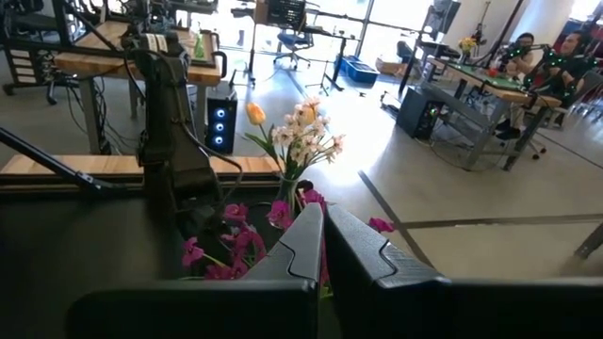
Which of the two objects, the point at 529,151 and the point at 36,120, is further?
the point at 529,151

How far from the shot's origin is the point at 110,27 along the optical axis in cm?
207.1

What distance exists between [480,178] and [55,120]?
398.1 cm

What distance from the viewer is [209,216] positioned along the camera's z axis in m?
0.445

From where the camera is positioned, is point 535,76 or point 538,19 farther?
point 538,19

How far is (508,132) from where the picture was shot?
3464 mm

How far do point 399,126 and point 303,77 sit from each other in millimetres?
1825

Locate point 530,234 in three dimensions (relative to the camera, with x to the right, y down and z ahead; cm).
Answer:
(187.8, 54.3, 245.2)

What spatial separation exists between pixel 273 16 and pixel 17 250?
4114 millimetres

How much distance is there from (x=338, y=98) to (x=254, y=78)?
1.247 metres

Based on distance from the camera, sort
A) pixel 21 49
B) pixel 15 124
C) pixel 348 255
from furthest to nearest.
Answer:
pixel 15 124
pixel 21 49
pixel 348 255

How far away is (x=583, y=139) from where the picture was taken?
4705 mm

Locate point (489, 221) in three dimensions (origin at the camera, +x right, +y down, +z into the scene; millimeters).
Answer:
(1569, 451, 2502)

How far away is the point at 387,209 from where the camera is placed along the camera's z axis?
2.401 m

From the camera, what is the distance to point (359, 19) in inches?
191.99

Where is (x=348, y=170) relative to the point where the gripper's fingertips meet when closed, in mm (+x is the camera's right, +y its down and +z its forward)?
(437, 17, 2680)

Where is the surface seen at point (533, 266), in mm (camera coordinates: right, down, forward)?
(1650, 702, 2127)

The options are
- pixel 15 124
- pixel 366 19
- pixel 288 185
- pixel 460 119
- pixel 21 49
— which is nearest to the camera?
pixel 288 185

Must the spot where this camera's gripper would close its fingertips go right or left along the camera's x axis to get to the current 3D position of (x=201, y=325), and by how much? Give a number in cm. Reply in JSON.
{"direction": "left", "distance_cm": 2.2}

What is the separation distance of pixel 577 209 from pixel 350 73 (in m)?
3.487

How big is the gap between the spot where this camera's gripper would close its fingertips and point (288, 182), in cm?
58.3

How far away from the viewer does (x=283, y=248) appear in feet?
0.234

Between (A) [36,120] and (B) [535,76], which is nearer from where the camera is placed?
(A) [36,120]

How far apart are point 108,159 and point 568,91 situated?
408.1cm

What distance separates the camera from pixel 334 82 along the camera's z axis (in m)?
4.950

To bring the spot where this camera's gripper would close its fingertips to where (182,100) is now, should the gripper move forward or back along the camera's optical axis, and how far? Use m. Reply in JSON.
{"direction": "forward", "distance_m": 0.388}

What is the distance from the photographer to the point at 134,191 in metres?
0.768
